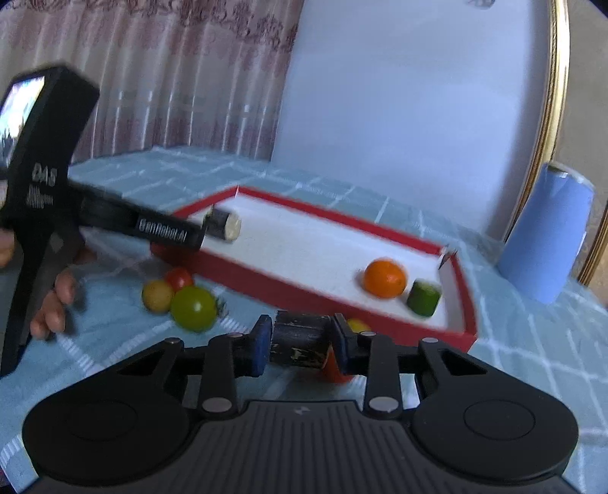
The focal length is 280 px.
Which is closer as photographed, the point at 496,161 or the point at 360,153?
the point at 496,161

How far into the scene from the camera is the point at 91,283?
194 millimetres

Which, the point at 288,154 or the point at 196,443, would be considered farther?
the point at 288,154

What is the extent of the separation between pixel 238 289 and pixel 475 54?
1.230 metres

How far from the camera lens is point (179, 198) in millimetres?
411

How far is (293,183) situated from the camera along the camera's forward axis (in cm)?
61.4

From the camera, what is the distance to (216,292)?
0.778 ft

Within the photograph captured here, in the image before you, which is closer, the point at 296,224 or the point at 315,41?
the point at 296,224

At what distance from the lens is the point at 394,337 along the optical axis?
0.206m

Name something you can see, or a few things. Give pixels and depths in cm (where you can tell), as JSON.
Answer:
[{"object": "green tomato", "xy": [194, 308], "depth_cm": 18.0}, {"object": "red tomato", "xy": [179, 277], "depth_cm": 20.9}, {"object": "blue jug", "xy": [543, 243], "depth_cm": 34.0}, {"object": "tray", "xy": [315, 296], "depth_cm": 21.3}, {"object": "yellow fruit", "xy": [357, 325]}]

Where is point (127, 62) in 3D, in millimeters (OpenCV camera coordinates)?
(-649, -718, 739)

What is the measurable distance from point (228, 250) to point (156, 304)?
125 millimetres

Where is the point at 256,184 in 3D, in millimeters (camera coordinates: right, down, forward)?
(-86, -135, 547)

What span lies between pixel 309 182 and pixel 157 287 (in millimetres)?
516

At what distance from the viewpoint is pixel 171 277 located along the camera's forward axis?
207 millimetres

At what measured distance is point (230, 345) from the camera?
0.281ft

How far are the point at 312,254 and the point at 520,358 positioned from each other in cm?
27.0

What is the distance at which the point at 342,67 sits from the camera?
1.113m
